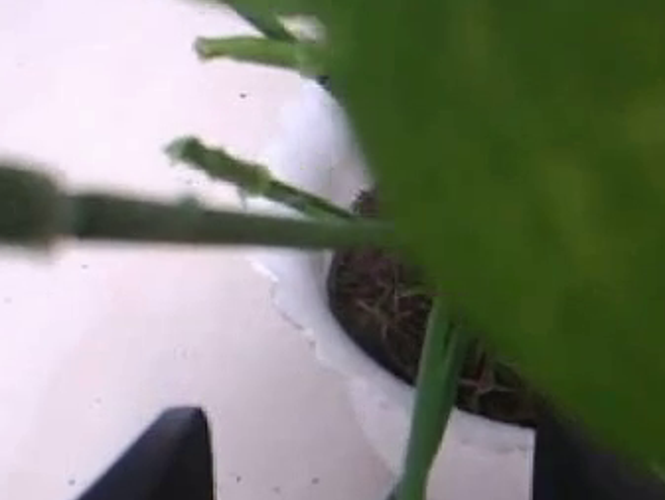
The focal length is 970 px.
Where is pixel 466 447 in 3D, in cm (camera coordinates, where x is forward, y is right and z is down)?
(17.3, 2.4, 3.5)

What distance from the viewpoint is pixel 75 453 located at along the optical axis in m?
0.256

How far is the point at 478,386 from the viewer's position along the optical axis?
7.33 inches

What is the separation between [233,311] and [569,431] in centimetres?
18.7

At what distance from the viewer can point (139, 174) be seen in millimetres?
325

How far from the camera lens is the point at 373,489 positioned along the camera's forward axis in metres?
0.244

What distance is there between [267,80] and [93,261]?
0.099 metres

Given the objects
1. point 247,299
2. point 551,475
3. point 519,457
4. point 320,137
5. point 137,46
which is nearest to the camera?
point 551,475

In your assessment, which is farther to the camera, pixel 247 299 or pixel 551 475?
pixel 247 299

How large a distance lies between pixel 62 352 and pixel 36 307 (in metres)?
0.020

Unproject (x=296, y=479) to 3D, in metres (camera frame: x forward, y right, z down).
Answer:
(0.247, -0.009, 0.058)

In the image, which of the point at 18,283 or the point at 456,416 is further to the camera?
the point at 18,283

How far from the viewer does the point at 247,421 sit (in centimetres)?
25.9

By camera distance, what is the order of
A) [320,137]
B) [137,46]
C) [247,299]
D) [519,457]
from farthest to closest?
[137,46]
[247,299]
[320,137]
[519,457]

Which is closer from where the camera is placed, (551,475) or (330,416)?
(551,475)

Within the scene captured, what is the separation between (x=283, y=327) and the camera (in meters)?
0.279

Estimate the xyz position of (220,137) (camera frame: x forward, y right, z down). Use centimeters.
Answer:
(33.6, -3.9, -3.9)

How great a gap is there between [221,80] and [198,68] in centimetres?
1.2

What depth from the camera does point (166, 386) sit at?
10.57 inches

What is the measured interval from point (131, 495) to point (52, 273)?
0.215 m

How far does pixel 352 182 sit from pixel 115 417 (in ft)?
0.310

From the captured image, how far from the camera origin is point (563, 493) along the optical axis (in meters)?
0.103

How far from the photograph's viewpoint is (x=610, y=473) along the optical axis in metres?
0.095
